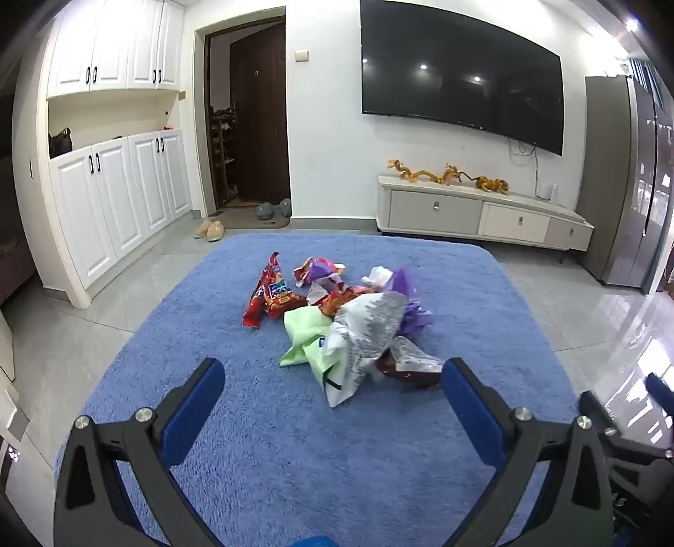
Prompt: What's the depth of the spot at pixel (267, 457) in this frame?
1) 0.17 m 2) 0.09 m
Response: 1

Prompt: is the spot at pixel (543, 357) nearer to camera compared to the spot at pixel (369, 218)
1) Yes 2) No
Response: 1

Prompt: Which one is more distant from the lens: the spot at pixel (283, 422) or the spot at pixel (268, 497)?
1) the spot at pixel (268, 497) 2) the spot at pixel (283, 422)
Response: 2

